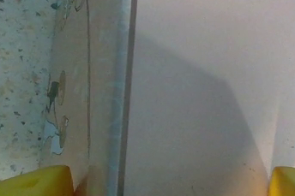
jaws-to-pink picture box at <218, 30> translation (cm; count right and up and forward as positive)	+1.3, +3.9, +2.0
